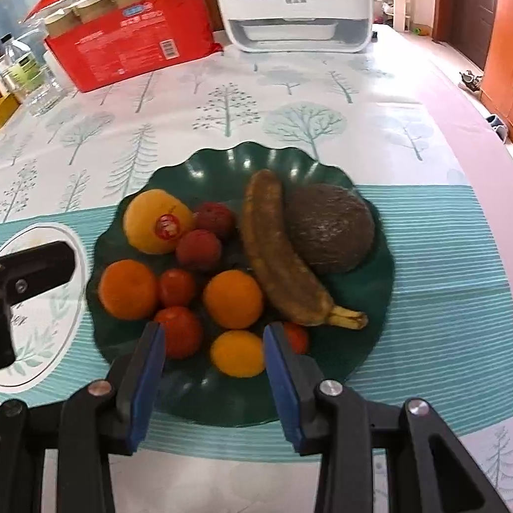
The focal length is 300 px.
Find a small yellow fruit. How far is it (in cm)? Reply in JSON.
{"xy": [238, 354], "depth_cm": 18.2}
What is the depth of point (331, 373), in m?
0.167
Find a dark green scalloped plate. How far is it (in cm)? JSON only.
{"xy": [372, 287], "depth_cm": 19.1}
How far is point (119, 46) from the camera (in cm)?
43.0
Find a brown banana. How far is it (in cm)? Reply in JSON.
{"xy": [275, 252], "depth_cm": 20.1}
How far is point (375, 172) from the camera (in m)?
0.267
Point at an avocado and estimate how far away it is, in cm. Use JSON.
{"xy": [332, 230], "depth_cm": 18.4}
